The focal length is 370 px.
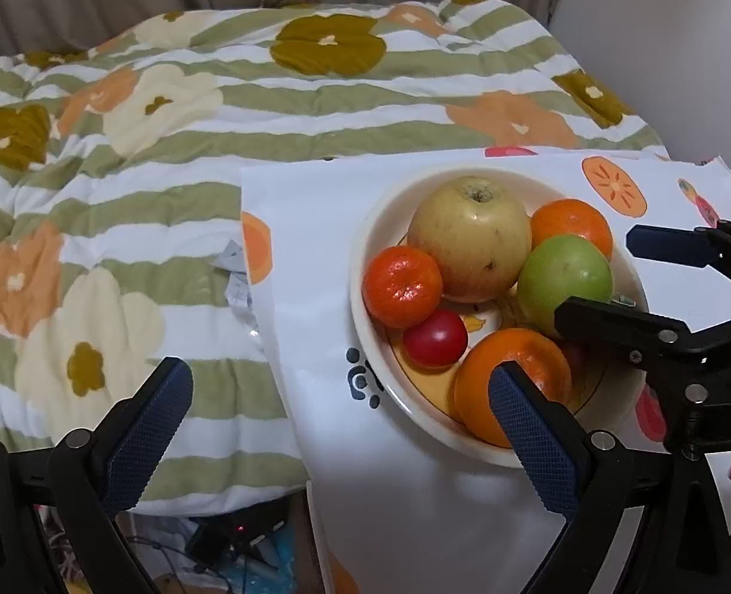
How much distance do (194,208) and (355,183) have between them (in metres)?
0.323

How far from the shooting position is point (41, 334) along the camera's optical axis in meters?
0.350

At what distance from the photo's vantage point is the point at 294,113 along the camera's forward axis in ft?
1.962

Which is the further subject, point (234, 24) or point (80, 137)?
point (234, 24)

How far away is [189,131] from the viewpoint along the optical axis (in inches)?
21.38

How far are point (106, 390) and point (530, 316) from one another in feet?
1.475

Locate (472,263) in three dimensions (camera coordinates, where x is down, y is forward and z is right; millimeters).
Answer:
(-16, 178, 54)

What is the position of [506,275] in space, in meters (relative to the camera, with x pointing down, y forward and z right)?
(-0.010, 0.184, 0.075)

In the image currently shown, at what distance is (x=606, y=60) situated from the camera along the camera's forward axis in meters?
0.871

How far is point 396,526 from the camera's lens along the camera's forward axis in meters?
0.160

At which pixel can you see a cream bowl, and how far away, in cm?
(368, 344), 17.3 cm

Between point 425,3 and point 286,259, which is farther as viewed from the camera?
point 425,3

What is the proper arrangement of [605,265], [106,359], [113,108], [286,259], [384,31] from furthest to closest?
[384,31] → [113,108] → [106,359] → [286,259] → [605,265]

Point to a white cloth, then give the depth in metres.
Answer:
(404, 520), 0.162 metres

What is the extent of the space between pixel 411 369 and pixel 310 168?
183 millimetres

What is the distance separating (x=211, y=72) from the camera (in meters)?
0.615

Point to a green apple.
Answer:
[562,273]

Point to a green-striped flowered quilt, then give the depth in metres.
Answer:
[136, 145], 0.531 metres

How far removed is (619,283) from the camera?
0.216m

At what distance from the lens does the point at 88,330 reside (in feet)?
1.245

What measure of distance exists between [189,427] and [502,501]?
37.7 cm
